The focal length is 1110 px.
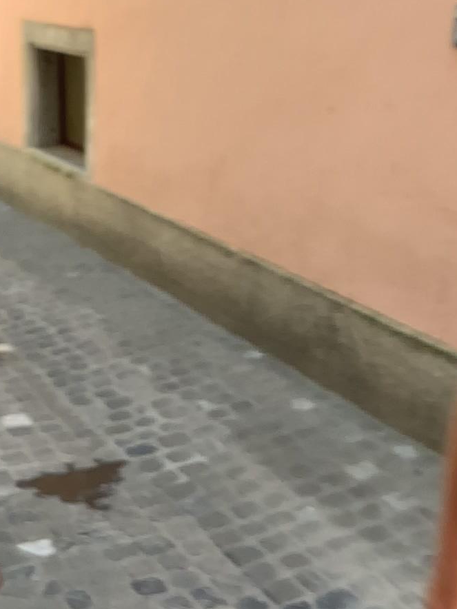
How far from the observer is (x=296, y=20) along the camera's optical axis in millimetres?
4009

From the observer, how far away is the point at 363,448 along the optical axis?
3.62 metres

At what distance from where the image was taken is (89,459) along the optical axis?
3598 millimetres

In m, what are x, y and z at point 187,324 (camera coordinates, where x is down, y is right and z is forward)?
(0.09, -0.17, 4.75)

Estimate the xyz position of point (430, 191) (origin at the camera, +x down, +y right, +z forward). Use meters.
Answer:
(-0.35, 0.62, 3.45)

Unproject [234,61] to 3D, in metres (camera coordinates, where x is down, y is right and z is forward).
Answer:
(-0.97, 0.02, 4.44)

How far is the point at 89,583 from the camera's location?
9.36 ft

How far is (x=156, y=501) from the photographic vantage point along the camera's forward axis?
3.35m

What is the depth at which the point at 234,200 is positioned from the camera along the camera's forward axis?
15.0 feet

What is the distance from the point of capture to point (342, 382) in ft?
13.1

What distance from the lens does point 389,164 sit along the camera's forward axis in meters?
3.62

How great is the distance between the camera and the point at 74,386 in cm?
415
